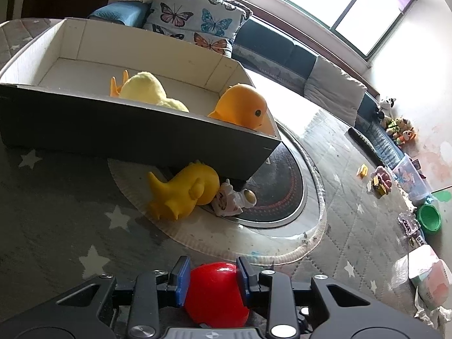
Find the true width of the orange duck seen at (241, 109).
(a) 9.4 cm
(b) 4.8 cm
(b) 4.8 cm
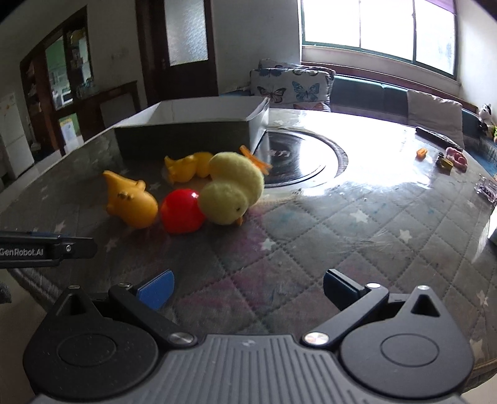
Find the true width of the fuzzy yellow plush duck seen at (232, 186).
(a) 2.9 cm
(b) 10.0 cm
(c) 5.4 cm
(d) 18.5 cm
(c) 5.4 cm
